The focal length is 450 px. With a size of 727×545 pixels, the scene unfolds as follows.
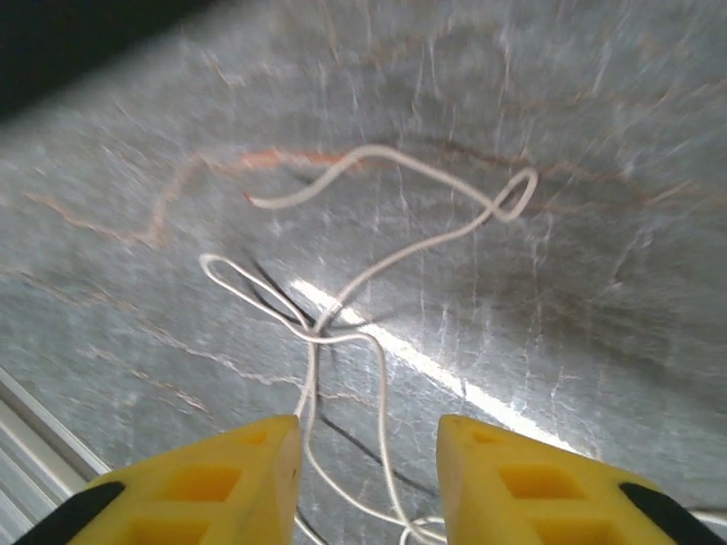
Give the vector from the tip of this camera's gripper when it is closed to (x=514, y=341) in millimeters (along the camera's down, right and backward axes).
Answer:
(-14, 43, -39)

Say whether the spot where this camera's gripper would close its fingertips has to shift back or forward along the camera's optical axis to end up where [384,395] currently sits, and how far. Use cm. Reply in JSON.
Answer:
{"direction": "forward", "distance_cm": 5.9}

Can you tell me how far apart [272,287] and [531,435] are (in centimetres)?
10.1

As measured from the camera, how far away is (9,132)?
222 mm

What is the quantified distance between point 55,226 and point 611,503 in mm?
251

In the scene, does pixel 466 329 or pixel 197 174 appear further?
pixel 197 174

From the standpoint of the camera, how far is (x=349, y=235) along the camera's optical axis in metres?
0.150

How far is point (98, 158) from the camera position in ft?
0.648

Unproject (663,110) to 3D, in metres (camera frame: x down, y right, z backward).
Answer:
(-0.039, 0.074, -0.109)

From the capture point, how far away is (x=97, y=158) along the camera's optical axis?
198 mm

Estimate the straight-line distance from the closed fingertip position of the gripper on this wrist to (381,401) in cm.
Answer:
6.1

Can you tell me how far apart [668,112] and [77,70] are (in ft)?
0.744

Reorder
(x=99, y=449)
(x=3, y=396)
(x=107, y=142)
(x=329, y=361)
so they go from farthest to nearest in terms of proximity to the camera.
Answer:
1. (x=3, y=396)
2. (x=99, y=449)
3. (x=107, y=142)
4. (x=329, y=361)

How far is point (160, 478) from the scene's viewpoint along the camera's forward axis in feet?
0.216

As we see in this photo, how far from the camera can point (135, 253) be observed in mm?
195

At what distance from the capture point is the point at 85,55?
0.192 m

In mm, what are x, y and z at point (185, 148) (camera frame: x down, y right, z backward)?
(-48, -72, -175)

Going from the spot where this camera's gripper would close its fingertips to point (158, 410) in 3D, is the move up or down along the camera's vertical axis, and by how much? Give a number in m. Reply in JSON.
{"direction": "down", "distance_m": 0.030}

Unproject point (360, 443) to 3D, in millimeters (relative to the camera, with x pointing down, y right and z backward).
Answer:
(63, -3, -159)

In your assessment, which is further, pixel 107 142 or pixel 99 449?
pixel 99 449

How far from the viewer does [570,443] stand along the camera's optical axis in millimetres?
129

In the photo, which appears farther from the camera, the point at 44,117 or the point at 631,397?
the point at 44,117

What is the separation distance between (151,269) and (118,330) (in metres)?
0.040

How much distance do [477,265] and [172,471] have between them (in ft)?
0.317

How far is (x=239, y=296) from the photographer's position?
6.86 inches

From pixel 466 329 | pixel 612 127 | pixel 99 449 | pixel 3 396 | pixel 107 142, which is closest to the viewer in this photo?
pixel 612 127

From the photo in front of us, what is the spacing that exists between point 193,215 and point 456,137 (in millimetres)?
108
